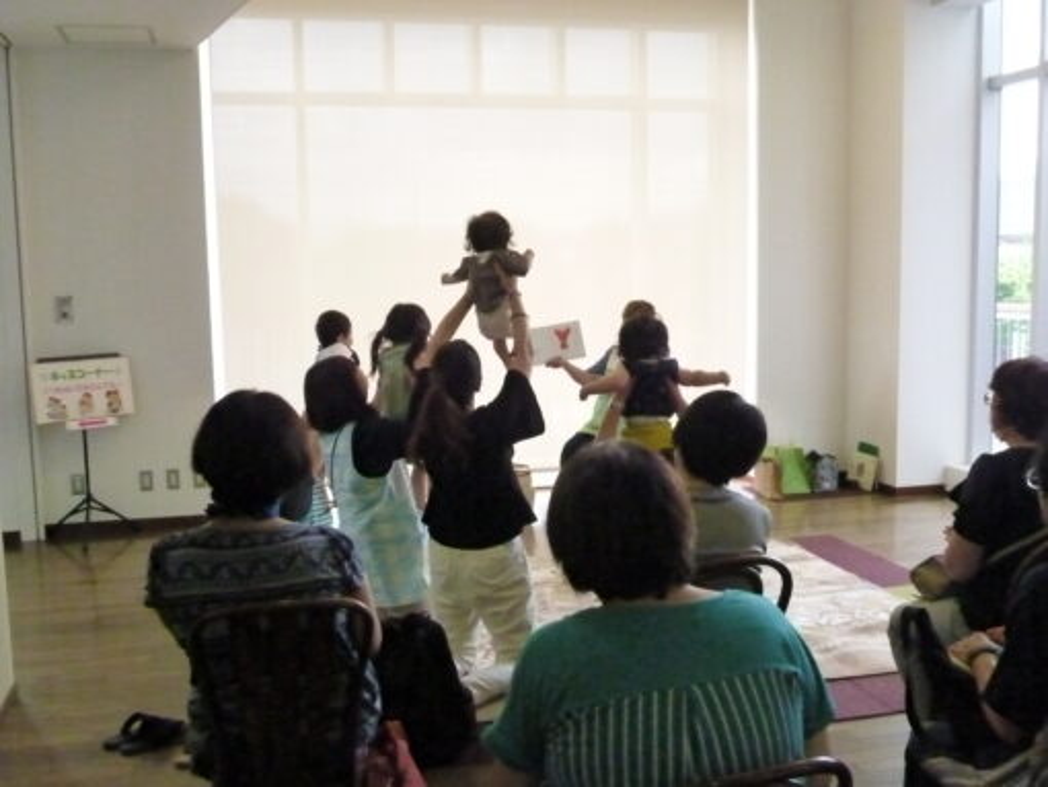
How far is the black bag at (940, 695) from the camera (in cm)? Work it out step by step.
Edge pixels: (922, 608), (941, 755)
Physical span ≈ 28.1 cm
Span in pixels = √((941 - 922)² + (755 - 608)²) = 148 px
Focal length ≈ 1000 px
Distance from the camera = focal length · physical span / span in pixels = 1000 · 28.1 / 148 = 189.9 cm
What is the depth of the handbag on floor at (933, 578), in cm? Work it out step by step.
Edge pixels: (927, 557), (943, 598)
Physical span ≈ 10.6 cm
Span in pixels = √((943 - 927)² + (598 - 557)²) = 44 px
Distance from the camera = focal length · physical span / span in pixels = 1000 · 10.6 / 44 = 240.9 cm
